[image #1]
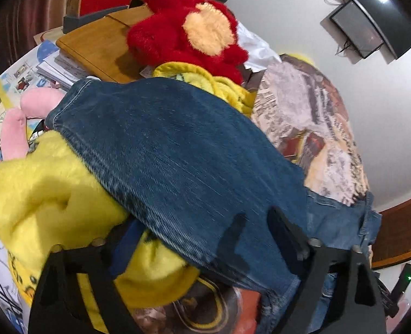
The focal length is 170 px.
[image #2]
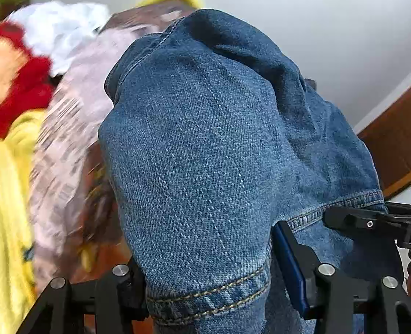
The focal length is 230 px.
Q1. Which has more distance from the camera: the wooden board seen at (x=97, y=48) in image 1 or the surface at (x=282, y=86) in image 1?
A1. surface at (x=282, y=86) in image 1

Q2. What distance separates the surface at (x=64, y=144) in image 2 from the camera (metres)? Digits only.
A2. 0.266

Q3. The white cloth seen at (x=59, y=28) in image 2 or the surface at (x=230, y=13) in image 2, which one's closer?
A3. white cloth seen at (x=59, y=28) in image 2

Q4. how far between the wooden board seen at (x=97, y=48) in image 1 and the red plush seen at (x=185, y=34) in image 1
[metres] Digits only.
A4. 0.182

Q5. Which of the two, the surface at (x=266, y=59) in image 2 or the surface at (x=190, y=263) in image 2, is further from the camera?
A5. surface at (x=266, y=59) in image 2

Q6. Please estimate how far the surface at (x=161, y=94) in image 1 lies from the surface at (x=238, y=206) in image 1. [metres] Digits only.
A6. 0.123

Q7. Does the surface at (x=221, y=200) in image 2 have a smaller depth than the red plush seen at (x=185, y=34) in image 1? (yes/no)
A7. yes

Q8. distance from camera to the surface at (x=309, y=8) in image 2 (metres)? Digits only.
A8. 1.093

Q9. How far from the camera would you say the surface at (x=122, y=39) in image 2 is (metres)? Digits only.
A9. 0.413

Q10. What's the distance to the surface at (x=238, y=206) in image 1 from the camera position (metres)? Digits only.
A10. 0.131

